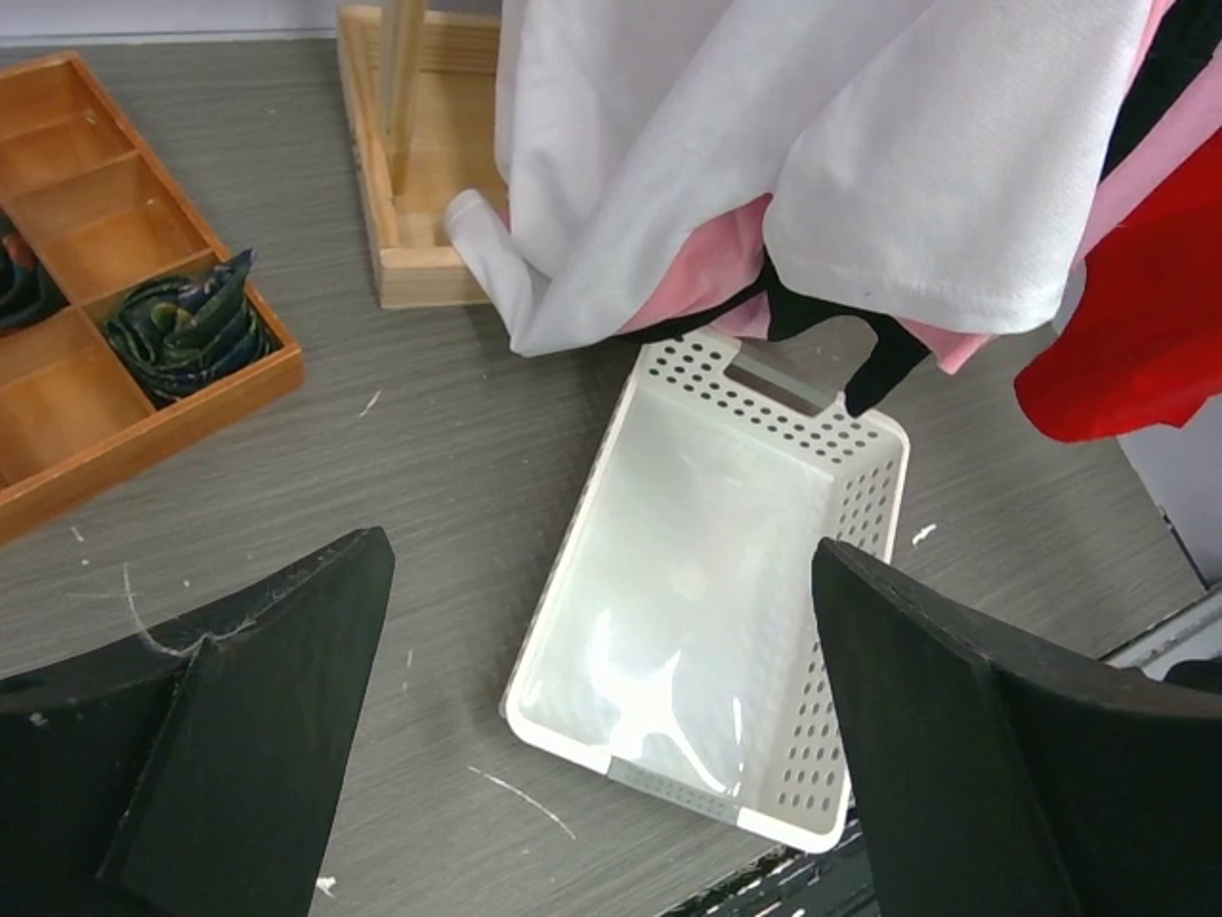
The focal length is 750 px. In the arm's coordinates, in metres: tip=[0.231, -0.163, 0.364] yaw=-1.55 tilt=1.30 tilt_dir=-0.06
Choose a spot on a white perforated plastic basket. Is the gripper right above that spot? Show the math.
White perforated plastic basket: pixel (673, 673)
Spot straight below the gripper: (439, 705)
Gap right in the image ≈ 0.153 m
Gap up in the image ≈ 0.026 m
Image right, in the arm's axes = (cos(yaw), sin(yaw)) = (cos(-1.55), sin(-1.55)) = (0.021, -1.000)
Image up, in the arm's axes = (-sin(yaw), cos(yaw)) = (1.000, 0.021)
Move = gap right · image right + gap up · image up = 0.153 · (0.021, -1.000) + 0.026 · (1.000, 0.021) = (0.029, -0.152) m
Target = tip + move = (0.231, -0.163) + (0.029, -0.152) = (0.260, -0.315) m
Length of the move = √(0.029² + (-0.152)²) = 0.155 m
Lined up (within 0.02 m)? 0.155 ≥ 0.02, so no
